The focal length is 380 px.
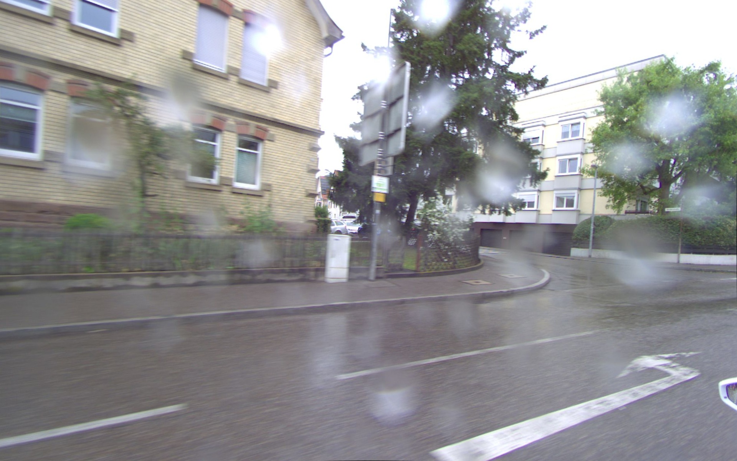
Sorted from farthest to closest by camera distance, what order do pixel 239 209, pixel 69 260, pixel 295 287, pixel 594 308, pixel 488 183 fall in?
pixel 488 183, pixel 239 209, pixel 295 287, pixel 594 308, pixel 69 260

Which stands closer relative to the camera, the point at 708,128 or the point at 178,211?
the point at 178,211

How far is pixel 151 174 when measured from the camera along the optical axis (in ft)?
31.3

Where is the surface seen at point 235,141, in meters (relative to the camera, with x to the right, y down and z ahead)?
(-3.94, -2.56, 10.97)

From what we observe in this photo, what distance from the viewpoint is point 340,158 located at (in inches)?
837

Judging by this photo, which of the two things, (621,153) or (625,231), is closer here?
(625,231)

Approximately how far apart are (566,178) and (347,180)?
2212 cm

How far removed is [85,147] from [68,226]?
2779mm

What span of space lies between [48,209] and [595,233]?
23889 mm

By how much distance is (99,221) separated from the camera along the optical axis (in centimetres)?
742

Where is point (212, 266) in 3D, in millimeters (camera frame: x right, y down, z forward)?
(-3328, 672, 7925)

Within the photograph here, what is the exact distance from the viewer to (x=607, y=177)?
80.8ft

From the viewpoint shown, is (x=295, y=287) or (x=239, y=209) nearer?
(x=295, y=287)

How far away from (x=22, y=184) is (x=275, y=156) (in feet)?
19.3

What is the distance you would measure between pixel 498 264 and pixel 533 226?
74.1 ft

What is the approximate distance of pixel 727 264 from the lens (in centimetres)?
1696

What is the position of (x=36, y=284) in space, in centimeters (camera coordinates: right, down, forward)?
(-575, 85, 648)

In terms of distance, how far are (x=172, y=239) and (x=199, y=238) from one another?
0.53 m

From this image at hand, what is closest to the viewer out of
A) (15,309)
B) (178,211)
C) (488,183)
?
(15,309)

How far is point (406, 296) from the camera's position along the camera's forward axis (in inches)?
305

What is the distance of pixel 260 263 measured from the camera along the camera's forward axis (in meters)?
8.63

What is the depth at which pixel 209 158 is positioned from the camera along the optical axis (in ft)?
29.3

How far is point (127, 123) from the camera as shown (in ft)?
28.4
